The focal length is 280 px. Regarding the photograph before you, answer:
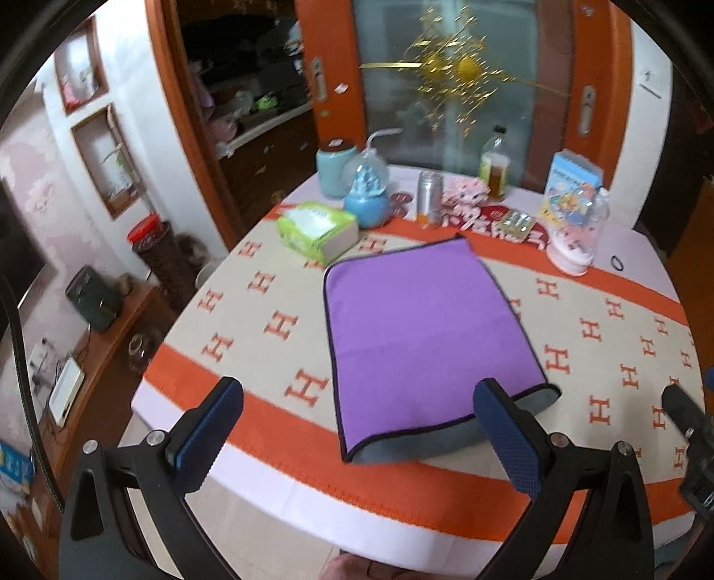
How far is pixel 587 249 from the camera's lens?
0.391m

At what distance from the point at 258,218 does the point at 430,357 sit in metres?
1.519

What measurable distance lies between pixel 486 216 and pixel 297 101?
1876 millimetres

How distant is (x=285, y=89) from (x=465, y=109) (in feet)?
5.162

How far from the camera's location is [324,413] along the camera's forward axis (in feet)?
1.074

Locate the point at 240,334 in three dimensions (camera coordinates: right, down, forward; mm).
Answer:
(-187, 52, 419)

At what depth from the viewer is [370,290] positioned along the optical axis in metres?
0.442

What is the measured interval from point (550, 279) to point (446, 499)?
42.0 centimetres

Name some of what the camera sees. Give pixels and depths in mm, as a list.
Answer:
- green tissue box (317, 230): 469 mm
- can (429, 196): 493 mm
- blue carton (569, 188): 445 mm
- blue snow globe (368, 196): 514 mm
- purple towel (424, 330): 387 mm
- bottle (493, 165): 531 mm

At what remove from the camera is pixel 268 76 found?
65.89 inches

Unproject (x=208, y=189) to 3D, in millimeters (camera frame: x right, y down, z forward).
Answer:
(-721, -553, 1126)

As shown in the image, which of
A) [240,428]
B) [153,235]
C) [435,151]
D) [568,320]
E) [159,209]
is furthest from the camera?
[159,209]

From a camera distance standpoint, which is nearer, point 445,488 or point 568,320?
point 445,488

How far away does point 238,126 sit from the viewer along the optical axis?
4.120ft

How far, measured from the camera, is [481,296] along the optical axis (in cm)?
41.2

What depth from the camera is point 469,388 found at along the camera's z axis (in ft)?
1.059

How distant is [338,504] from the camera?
25.1 cm

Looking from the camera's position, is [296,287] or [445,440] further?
[296,287]
